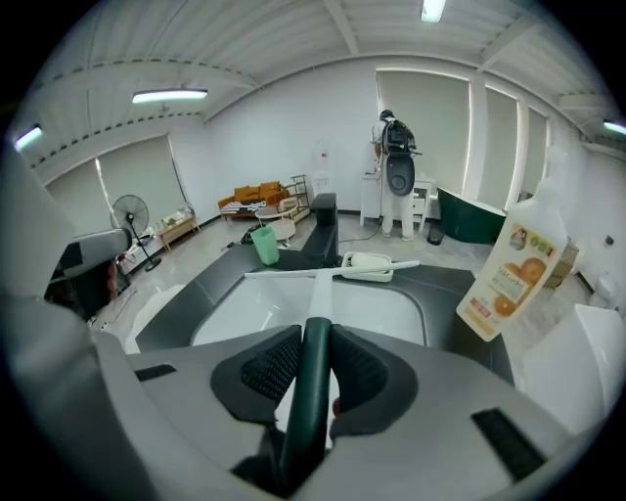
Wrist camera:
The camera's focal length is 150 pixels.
Input: Next, the distance between pixel (185,304) and pixel (283,169). In meters, please. Digits only.
Output: 3.48
Input: Camera distance of pixel (448,179) (meters)? Digits only.
Output: 2.08
Input: How far is pixel (424,184) from me, looking through this camera (meters)? Digits only.
Output: 1.84
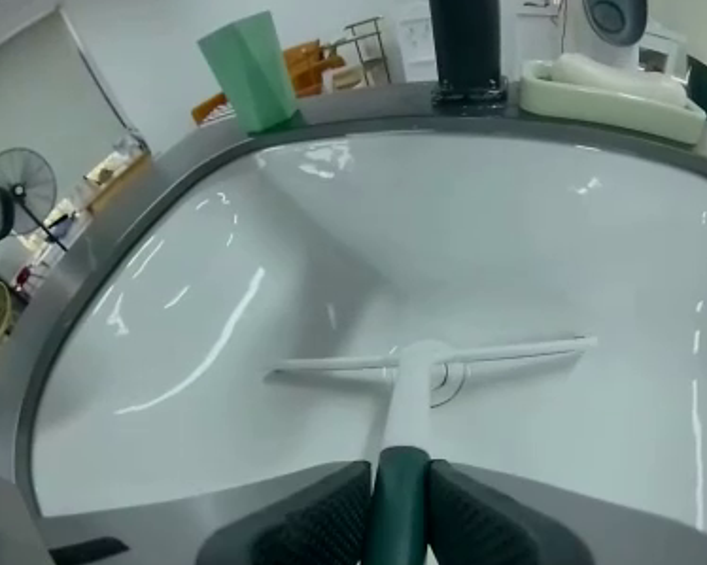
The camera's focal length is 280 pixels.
Input: Next, the distance between pixel (386,72) and pixel (422,65). In meters, please. Digits only.
Output: 0.69
Input: Camera distance of pixel (422,65) (meters)? Digits only.
Output: 2.03
Input: How far is pixel (386,72) from me, looking through this camera (meters)? Digits only.
Output: 2.59
